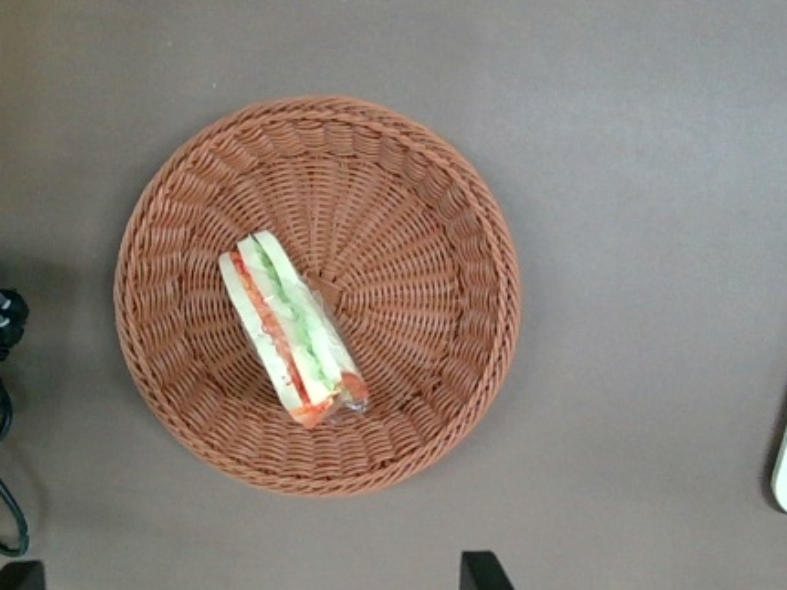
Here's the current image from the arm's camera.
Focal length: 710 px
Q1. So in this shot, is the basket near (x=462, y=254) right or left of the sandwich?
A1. Right

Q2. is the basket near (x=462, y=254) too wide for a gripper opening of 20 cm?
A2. Yes

